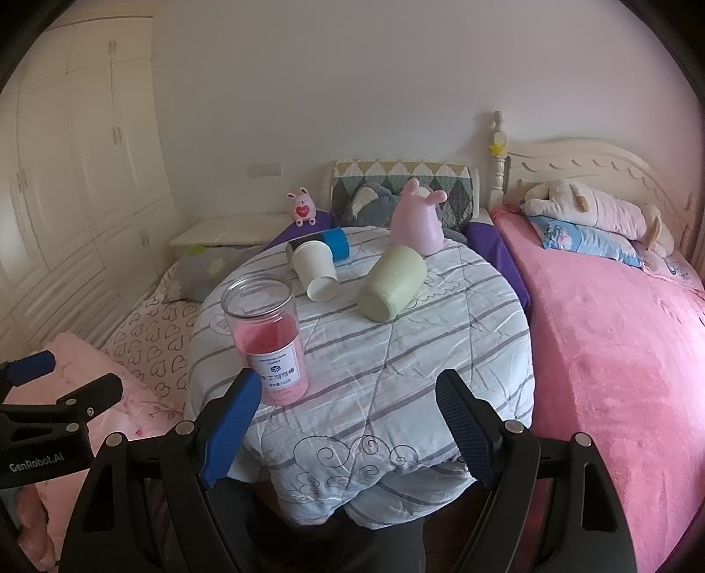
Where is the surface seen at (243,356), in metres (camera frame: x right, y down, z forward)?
(-0.099, 0.052, 0.244)

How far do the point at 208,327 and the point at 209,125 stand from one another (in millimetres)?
1686

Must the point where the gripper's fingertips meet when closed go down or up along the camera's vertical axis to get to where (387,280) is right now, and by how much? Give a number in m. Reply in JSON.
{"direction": "up", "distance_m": 0.066}

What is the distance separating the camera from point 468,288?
433 millimetres

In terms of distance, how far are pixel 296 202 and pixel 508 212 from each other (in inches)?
40.23

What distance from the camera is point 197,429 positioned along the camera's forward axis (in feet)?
0.234

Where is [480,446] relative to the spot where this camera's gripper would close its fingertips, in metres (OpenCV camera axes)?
(0.041, 0.009, -0.060)

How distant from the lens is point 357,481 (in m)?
0.249

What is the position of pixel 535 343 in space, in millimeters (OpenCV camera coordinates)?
(498, 110, 592)

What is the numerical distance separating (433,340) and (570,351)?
42.8 cm

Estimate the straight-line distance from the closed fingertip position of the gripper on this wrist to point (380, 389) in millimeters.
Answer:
176

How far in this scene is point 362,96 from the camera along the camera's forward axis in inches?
42.57

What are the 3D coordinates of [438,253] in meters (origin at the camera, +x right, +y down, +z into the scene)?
(0.186, -0.099, 0.532)

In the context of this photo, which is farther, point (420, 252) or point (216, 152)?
point (216, 152)

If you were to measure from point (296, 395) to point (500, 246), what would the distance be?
89.0cm

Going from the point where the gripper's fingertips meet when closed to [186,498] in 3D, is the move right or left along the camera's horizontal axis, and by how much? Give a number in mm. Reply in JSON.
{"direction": "left", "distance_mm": 41}

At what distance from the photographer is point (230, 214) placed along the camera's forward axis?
174.0cm

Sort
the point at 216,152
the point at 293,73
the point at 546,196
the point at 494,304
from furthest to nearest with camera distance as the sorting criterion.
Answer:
the point at 216,152
the point at 293,73
the point at 546,196
the point at 494,304

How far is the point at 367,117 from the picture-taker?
114.7 cm

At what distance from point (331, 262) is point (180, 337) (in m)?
0.935

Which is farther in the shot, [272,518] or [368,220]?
[368,220]

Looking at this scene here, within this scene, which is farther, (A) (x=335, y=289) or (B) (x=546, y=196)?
(B) (x=546, y=196)

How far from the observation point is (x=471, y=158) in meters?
1.120

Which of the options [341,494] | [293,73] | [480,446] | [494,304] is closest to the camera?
[480,446]

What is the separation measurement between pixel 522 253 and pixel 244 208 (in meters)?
1.652

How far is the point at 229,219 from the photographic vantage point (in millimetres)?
1703

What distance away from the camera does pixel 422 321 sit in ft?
1.228
